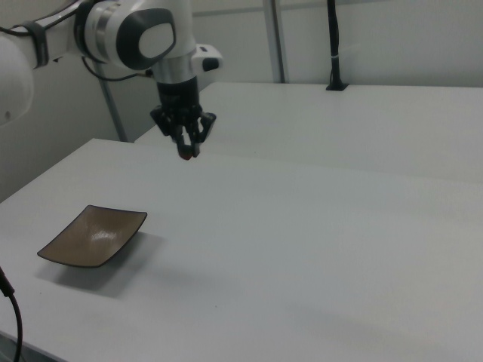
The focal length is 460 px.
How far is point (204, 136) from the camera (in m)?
0.893
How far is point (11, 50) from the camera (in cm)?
54.7
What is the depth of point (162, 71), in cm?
79.3
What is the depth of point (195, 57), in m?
0.800
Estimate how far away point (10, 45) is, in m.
0.551
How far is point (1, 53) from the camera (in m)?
0.534
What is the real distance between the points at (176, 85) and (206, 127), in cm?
10.1
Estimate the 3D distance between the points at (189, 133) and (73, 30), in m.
0.279
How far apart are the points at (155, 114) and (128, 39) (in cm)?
24.4
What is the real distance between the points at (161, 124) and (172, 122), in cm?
3.2
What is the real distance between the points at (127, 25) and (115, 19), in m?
0.024
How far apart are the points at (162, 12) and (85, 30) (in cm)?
12.1
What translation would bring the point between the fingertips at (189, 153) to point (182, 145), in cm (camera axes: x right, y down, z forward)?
-1.5, -1.5, -0.8
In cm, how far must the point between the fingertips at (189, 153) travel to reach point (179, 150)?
2.4
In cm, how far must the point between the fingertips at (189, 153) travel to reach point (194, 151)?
2.6
